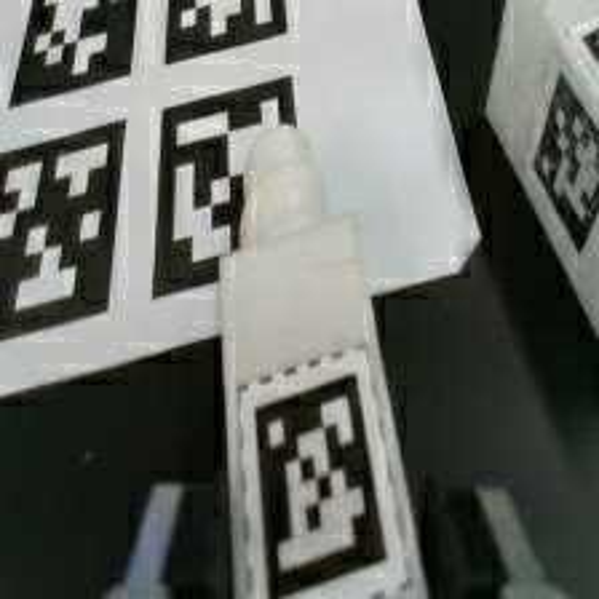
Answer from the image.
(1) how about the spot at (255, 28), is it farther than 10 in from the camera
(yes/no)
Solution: No.
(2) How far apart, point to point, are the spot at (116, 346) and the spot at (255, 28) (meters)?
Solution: The distance of the spot at (116, 346) from the spot at (255, 28) is about 0.087 m.
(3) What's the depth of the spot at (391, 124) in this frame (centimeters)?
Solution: The spot at (391, 124) appears at a camera distance of 14.3 cm.
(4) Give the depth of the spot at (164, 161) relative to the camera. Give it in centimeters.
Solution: Relative to the camera, the spot at (164, 161) sits at a depth of 14.6 cm.
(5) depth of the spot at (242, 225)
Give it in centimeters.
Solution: The z-distance from the camera to the spot at (242, 225) is 11.0 cm.
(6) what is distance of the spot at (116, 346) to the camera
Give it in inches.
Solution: Relative to the camera, the spot at (116, 346) sits at a depth of 4.8 in.
